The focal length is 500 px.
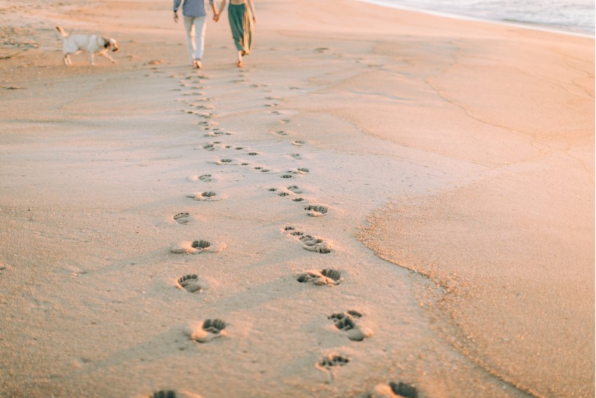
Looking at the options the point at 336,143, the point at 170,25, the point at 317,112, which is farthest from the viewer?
the point at 170,25

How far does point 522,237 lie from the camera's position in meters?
2.78

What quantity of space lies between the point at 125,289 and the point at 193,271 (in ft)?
1.00

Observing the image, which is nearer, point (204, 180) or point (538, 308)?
point (538, 308)

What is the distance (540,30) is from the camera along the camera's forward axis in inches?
493

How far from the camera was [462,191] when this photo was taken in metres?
3.36

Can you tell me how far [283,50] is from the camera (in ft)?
28.2

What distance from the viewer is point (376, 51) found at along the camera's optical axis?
8.41 meters

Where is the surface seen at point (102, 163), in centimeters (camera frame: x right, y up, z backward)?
(-144, 26, -373)

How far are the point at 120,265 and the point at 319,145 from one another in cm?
226

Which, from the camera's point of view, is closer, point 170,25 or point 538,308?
point 538,308

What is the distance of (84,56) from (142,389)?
301 inches

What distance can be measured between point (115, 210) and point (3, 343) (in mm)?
1188

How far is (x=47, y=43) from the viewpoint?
28.3 feet

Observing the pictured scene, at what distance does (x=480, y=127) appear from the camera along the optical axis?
4.88 metres

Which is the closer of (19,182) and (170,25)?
(19,182)

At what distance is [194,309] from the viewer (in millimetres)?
2018

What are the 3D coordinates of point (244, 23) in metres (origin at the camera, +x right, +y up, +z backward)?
(-0.77, 2.54, -7.32)

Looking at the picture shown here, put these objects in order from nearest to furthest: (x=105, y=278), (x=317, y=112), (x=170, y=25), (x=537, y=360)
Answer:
(x=537, y=360) → (x=105, y=278) → (x=317, y=112) → (x=170, y=25)

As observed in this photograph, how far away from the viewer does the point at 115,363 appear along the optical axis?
68.8 inches

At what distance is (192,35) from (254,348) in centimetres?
640

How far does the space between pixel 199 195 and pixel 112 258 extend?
856mm

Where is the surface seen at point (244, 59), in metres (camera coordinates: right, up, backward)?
(-0.84, 2.19, -7.90)
